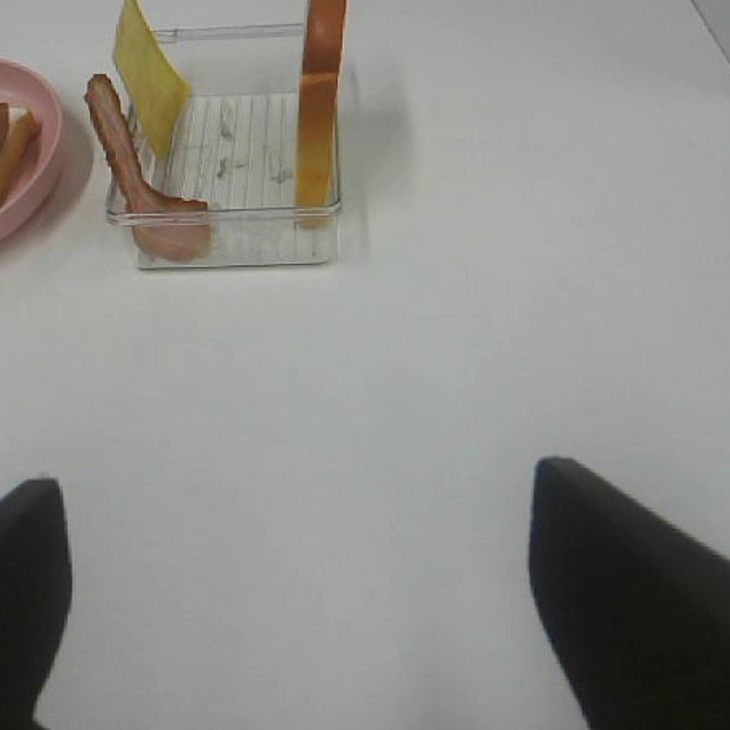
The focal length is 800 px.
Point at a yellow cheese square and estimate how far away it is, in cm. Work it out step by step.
Location: (150, 71)
Edges: (123, 4), (174, 133)
Size in pixels = sqrt((174 - 123)**2 + (133 - 4)**2) = 139 px
Physical size ~ 8.9 cm
Distance from the camera = focal length * physical size / size in pixels = 800 * 8.9 / 139 = 51.2 cm
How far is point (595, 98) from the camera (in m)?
0.558
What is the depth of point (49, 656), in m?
0.110
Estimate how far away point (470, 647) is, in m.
0.332
